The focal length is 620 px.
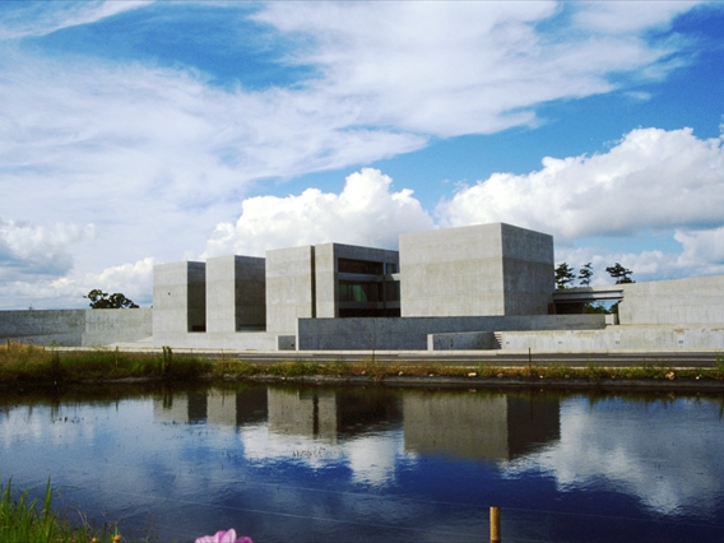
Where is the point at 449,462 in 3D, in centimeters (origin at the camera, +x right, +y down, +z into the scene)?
(190, 415, 1348)

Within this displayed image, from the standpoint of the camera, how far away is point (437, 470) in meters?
12.8

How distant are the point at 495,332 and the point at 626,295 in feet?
55.5

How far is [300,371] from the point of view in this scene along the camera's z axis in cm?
2727

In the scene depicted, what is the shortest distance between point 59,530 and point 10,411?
15.8m

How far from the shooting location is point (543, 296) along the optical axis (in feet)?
193

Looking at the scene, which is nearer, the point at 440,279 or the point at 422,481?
the point at 422,481

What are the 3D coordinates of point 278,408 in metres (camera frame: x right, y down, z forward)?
(-2.83, 4.64, 20.91)

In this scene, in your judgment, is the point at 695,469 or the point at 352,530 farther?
the point at 695,469

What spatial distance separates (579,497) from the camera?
1091 cm

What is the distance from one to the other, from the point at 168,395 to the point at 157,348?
2535 centimetres

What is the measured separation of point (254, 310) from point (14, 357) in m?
33.8

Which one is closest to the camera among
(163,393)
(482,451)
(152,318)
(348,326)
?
(482,451)

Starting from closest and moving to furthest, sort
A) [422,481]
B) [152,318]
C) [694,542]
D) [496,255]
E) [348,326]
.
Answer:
[694,542] → [422,481] → [348,326] → [496,255] → [152,318]

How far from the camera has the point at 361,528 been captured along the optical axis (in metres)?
9.55

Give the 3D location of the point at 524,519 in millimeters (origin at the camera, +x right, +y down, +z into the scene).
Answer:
(2590, 3955, 9894)

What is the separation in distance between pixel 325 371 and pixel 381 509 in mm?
16572

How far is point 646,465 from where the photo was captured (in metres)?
12.8

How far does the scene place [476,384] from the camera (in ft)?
78.0

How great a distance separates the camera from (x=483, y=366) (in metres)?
25.5

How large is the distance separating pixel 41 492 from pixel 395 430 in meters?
8.56

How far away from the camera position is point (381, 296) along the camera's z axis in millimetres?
61867

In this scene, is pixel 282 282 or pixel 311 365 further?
pixel 282 282
